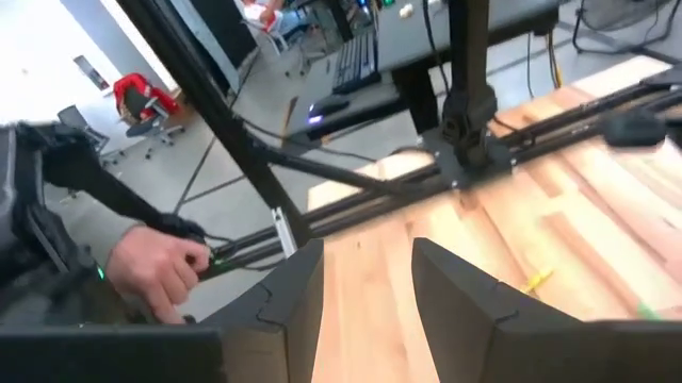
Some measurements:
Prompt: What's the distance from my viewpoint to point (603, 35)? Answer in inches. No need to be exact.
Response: about 93 in

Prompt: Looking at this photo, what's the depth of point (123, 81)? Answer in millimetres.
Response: about 4610 mm

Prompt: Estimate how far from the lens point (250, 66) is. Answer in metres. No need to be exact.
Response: about 5.65 m

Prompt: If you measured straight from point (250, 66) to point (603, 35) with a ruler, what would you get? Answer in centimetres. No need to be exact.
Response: about 474 cm

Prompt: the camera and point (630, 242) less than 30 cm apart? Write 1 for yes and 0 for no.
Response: 0

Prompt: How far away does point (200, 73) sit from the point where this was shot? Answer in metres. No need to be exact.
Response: about 0.51 m

